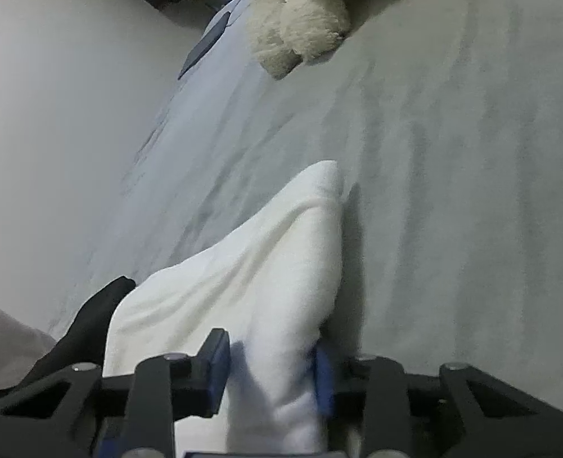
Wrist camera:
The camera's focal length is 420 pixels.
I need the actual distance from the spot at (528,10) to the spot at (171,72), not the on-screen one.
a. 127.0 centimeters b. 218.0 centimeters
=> b
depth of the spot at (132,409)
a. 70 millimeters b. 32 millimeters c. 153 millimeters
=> a
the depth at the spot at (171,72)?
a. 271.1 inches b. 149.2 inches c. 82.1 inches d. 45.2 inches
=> c
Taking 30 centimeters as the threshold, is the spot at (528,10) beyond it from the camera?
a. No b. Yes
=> a
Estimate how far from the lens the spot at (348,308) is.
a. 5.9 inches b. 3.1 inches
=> a
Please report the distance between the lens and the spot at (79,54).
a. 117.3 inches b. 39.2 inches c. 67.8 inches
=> c
